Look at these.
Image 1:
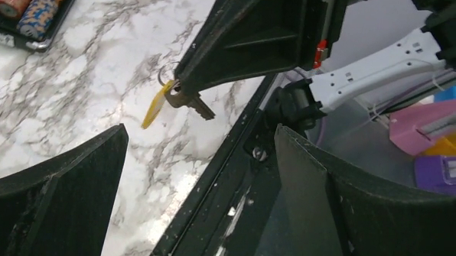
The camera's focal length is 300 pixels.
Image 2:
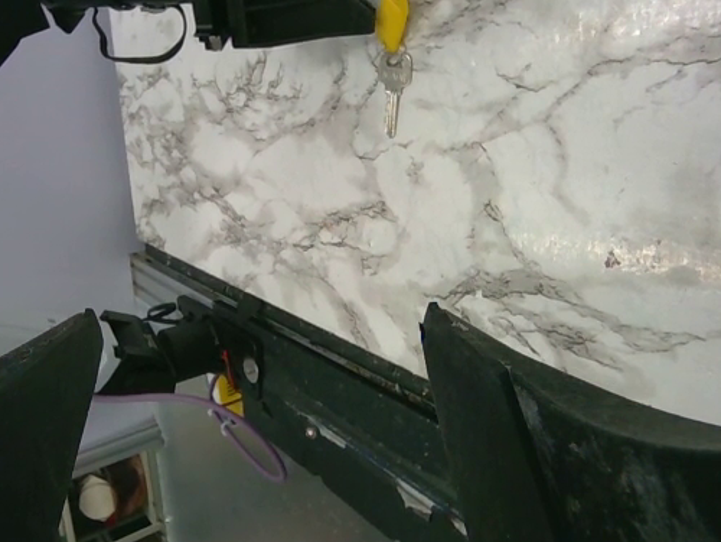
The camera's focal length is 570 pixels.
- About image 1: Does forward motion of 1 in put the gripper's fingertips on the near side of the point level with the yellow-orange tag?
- Yes.
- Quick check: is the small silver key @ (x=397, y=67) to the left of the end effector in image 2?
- No.
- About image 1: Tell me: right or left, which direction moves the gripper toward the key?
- Left.
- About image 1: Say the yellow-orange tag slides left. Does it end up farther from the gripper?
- Yes.
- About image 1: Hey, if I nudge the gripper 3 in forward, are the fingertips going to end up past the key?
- Yes.
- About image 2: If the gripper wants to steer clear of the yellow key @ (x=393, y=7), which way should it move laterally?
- Left.
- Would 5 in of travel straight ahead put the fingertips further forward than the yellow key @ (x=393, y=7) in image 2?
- No.
